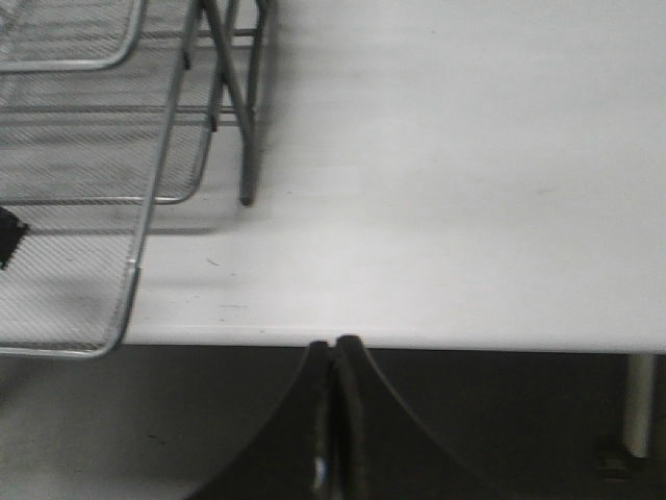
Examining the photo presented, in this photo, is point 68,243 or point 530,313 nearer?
point 530,313

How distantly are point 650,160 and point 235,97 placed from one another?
0.337 meters

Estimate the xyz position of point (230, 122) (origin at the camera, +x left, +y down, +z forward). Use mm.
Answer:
(91, -105, 469)

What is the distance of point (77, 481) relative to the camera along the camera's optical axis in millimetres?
959

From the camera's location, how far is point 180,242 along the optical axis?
41.6cm

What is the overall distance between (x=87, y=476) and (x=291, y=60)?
0.868m

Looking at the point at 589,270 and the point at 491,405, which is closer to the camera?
the point at 589,270

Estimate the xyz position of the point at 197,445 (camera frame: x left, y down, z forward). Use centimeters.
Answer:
(24.0, 37.6, 93.6)

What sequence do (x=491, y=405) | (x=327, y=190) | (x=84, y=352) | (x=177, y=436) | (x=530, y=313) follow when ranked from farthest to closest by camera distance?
1. (x=177, y=436)
2. (x=491, y=405)
3. (x=327, y=190)
4. (x=530, y=313)
5. (x=84, y=352)

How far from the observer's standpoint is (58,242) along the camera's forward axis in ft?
1.401

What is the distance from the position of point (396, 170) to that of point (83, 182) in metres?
0.258

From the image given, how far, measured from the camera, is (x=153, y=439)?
950mm

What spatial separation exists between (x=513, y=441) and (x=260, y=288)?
67.6cm

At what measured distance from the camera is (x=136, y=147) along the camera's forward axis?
0.454 m

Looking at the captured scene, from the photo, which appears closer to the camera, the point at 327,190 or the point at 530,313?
the point at 530,313

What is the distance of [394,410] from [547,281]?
327mm

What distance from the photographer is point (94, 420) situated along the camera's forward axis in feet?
3.192

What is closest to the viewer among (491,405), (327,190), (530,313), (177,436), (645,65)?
(530,313)

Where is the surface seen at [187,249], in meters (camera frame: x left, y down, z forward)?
(0.114, 0.009, 0.413)

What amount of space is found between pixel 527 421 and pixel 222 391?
53.3 centimetres

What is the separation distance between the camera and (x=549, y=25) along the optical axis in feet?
1.635

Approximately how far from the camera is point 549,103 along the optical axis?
0.452 m

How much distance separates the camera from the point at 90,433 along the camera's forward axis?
971mm
